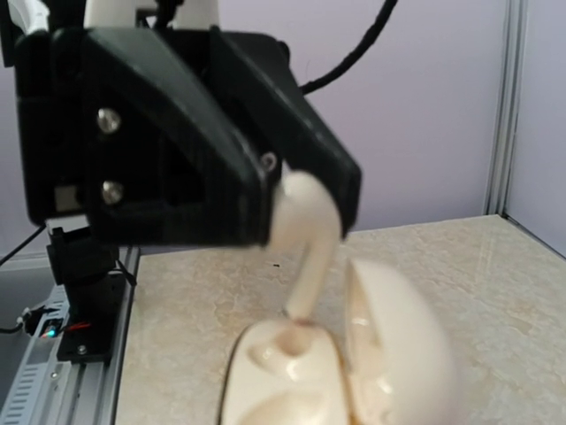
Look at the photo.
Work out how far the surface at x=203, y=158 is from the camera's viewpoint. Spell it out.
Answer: three inches
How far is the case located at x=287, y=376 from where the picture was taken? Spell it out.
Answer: three inches
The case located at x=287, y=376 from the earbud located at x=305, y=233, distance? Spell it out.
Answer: one inch
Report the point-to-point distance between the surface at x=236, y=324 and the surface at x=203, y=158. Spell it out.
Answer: twenty-one inches
